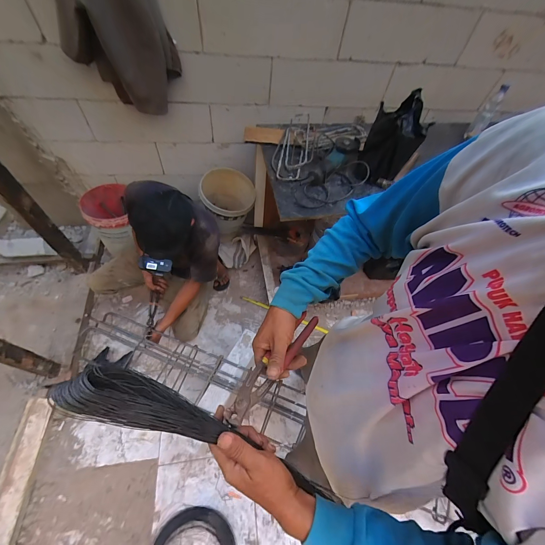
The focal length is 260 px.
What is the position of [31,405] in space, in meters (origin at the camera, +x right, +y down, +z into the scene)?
(-1.098, 0.605, 1.179)

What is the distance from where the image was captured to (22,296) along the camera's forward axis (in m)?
1.52

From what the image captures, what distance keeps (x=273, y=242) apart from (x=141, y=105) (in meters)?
0.99

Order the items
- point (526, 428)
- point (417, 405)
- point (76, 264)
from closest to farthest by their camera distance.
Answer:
point (526, 428), point (417, 405), point (76, 264)

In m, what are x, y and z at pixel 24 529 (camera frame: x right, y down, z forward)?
(-0.929, 0.961, 0.969)

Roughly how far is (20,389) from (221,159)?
1573 mm

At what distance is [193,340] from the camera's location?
54.02 inches

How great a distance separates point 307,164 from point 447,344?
3.169ft

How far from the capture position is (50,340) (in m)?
1.40

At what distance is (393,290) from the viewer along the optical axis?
322 mm

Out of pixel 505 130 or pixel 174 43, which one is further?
pixel 174 43

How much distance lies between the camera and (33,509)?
39.70 inches

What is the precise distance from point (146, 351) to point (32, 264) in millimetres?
1062

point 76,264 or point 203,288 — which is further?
point 76,264

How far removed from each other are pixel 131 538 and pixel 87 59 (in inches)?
74.36

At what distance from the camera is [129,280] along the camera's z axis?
1.30 metres

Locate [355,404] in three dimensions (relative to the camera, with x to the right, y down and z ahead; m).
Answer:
(0.115, 0.182, 0.358)

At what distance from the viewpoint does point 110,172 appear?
1.57 m

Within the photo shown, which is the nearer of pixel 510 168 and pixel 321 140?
pixel 510 168

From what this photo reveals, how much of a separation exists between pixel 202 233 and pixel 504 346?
1001 mm

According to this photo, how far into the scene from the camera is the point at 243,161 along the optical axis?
1615 millimetres

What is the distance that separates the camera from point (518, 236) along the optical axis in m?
0.20

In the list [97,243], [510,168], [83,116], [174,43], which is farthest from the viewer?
[97,243]
